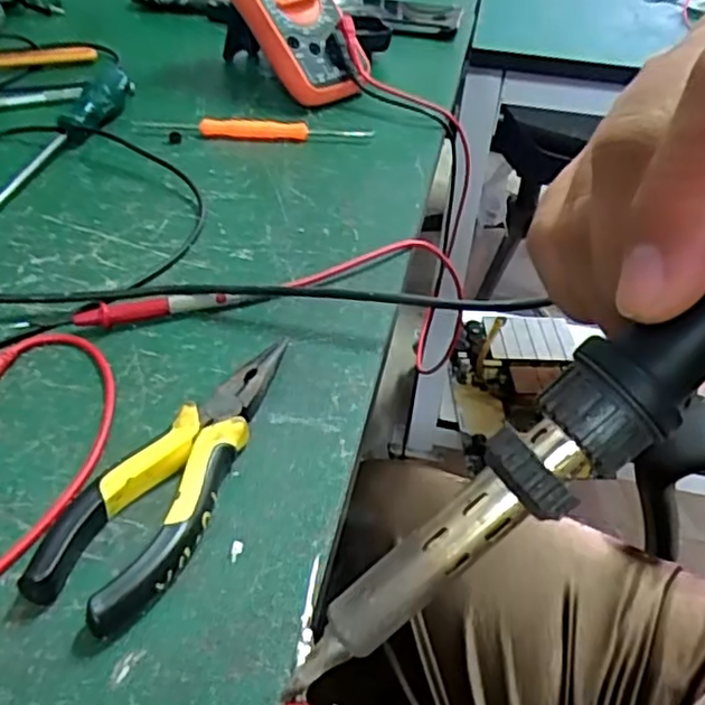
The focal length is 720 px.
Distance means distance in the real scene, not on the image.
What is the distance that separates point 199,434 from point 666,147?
0.725 feet

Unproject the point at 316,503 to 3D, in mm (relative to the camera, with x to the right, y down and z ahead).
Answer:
(-15, 61, 291)

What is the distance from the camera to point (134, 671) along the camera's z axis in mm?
237

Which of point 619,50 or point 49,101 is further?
point 619,50

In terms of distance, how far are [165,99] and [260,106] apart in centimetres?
7.7

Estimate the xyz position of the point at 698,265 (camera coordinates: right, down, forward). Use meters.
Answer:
(0.058, -0.014, 0.121)

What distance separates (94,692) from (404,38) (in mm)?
642

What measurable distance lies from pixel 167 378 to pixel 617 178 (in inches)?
9.83

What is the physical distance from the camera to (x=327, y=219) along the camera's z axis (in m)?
0.454

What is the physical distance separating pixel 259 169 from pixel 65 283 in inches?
6.56

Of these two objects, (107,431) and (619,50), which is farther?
(619,50)

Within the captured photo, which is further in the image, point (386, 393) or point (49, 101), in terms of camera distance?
point (386, 393)

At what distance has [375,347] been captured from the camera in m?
0.365

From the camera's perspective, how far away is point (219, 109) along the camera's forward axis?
0.581m

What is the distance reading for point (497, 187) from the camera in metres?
1.381

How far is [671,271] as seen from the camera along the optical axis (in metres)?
0.122

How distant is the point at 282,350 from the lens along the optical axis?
35.2cm

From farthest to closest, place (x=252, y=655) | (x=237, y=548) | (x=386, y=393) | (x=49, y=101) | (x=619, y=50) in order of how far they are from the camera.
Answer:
(x=386, y=393)
(x=619, y=50)
(x=49, y=101)
(x=237, y=548)
(x=252, y=655)

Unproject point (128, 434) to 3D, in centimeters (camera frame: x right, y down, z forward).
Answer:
(-9.8, 3.6, 31.5)

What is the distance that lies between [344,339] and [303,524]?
0.113 meters

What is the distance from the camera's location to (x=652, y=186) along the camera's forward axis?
0.124 m

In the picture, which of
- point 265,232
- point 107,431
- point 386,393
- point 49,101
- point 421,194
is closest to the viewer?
point 107,431

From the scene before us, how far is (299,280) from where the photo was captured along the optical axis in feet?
1.315
